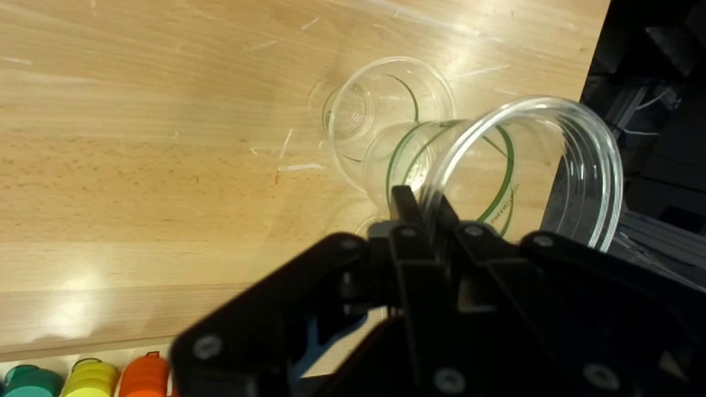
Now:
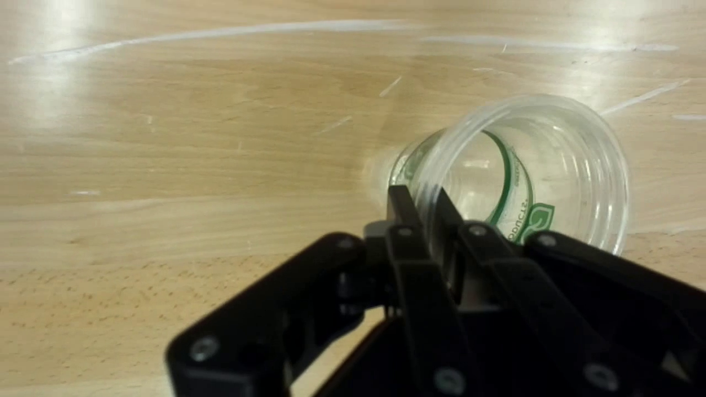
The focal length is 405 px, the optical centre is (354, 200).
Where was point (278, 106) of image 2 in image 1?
[216, 18]
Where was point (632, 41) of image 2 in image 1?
[478, 29]
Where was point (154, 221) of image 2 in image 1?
[86, 99]
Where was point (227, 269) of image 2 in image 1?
[153, 153]
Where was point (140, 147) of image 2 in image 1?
[79, 28]
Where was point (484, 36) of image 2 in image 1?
[384, 0]
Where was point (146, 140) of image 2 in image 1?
[87, 23]
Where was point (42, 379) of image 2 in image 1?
out of view
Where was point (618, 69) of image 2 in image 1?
[467, 47]
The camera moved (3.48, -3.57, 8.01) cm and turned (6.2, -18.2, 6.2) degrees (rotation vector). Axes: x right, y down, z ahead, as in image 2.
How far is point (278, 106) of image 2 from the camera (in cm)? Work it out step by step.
Same point in image 1: (216, 18)
Lens distortion: small
Without the rotation = (216, 18) rotated by (-6.2, 18.2, -6.2) degrees = (338, 85)
Parallax in x = 338 − 278 = 60 px
Pixels from centre = 338 − 354 = -16 px
Depth = (focal length × move right − pixels from centre × move ahead) / parallax = (405 × 3.48 − (-16) × 8.01) / 60 = (1409.4 − (-128.16)) / 60 = 1537.56 / 60 = 25.6 cm
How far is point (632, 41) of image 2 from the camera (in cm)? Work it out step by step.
Same point in image 1: (478, 29)
Lens distortion: small
Without the rotation = (478, 29) rotated by (-6.2, 18.2, -6.2) degrees = (609, 36)
Parallax in x = 609 − 632 = -23 px
Pixels from centre = 609 − 354 = 255 px
Depth = (focal length × move right − pixels from centre × move ahead) / parallax = (405 × 3.48 − 255 × 8.01) / (-23) = (1409.4 − 2042.55) / (-23) = -633.15 / (-23) = 27.5 cm
